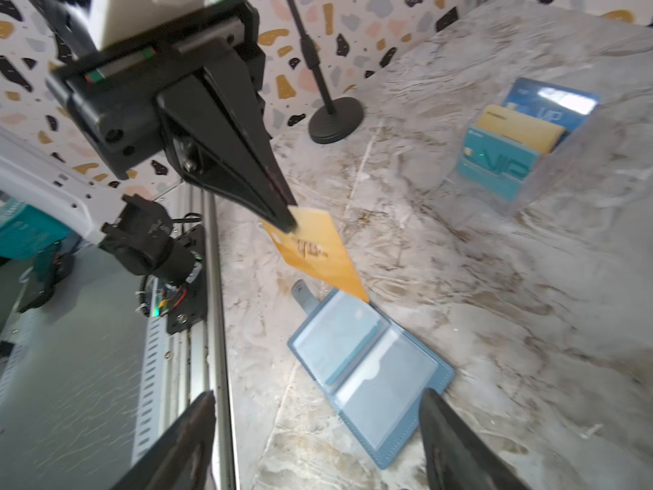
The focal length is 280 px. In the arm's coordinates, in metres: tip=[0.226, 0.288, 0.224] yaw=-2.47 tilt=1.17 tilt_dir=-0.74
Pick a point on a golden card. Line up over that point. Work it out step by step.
Golden card: at (313, 251)
Going straight down, the gripper lands at: (399, 451)
Gap right in the picture ≈ -0.007 m
Gap up in the picture ≈ 0.077 m
Picture right, in the arm's axes = (cos(yaw), sin(yaw)) = (cos(-2.47), sin(-2.47)) = (-0.783, -0.622)
Picture up, in the arm's axes = (-sin(yaw), cos(yaw)) = (0.622, -0.783)
Move = gap right × picture right + gap up × picture up = -0.007 × (-0.783, -0.622) + 0.077 × (0.622, -0.783) = (0.053, -0.056) m
Target = tip + move = (0.226, 0.288) + (0.053, -0.056) = (0.279, 0.232) m
Length of the move = √(0.053² + (-0.056)²) = 0.077 m
Lined up to begin with (within 0.02 m)? 0.077 ≥ 0.02, so no
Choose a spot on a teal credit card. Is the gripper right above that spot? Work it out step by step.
Teal credit card: at (495, 161)
Going straight down, the gripper lands at: (399, 451)
Gap right in the picture ≈ 0.163 m
Gap up in the picture ≈ 0.246 m
Picture right, in the arm's axes = (cos(yaw), sin(yaw)) = (cos(-2.47), sin(-2.47)) = (-0.783, -0.622)
Picture up, in the arm's axes = (-sin(yaw), cos(yaw)) = (0.622, -0.783)
Move = gap right × picture right + gap up × picture up = 0.163 × (-0.783, -0.622) + 0.246 × (0.622, -0.783) = (0.025, -0.294) m
Target = tip + move = (0.226, 0.288) + (0.025, -0.294) = (0.251, -0.006) m
Length of the move = √(0.025² + (-0.294)²) = 0.295 m
Lined up (within 0.02 m)? 0.295 ≥ 0.02, so no
